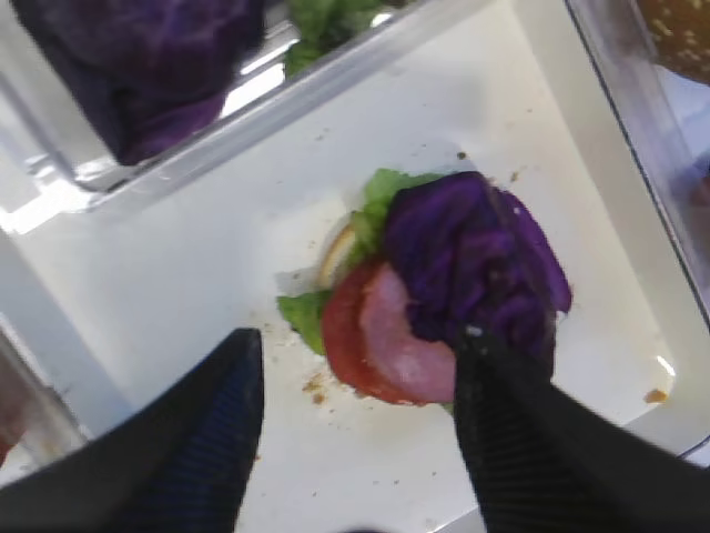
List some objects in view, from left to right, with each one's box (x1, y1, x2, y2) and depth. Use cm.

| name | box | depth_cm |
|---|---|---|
| clear plastic container | [0, 330, 85, 486] | 24.1 |
| purple cabbage leaf | [12, 0, 263, 164] | 19.9 |
| white food tray | [18, 0, 710, 533] | 23.2 |
| green lettuce leaf | [277, 291, 331, 355] | 22.0 |
| red tomato slice | [322, 260, 419, 404] | 21.0 |
| green lettuce leaf | [346, 169, 442, 269] | 21.4 |
| pink ham slice | [359, 263, 455, 403] | 20.2 |
| purple cabbage leaf | [383, 172, 572, 376] | 19.7 |

